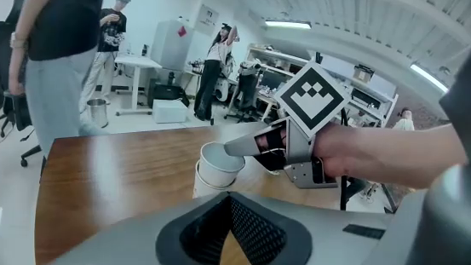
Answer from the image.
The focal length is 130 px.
Query: how wide the white top cup at (216, 161) is?
[a] 60 millimetres [b] 120 millimetres [c] 30 millimetres
Result: [a] 60 millimetres
Query: Need depth of the bottom cup at (204, 187) from the camera.
[a] 196 millimetres [b] 313 millimetres
Result: [a] 196 millimetres
Query: How far does the white top cup at (216, 161) sit from the bottom cup at (204, 187)?
[a] 22 millimetres [b] 231 millimetres [c] 105 millimetres [d] 48 millimetres
Result: [d] 48 millimetres
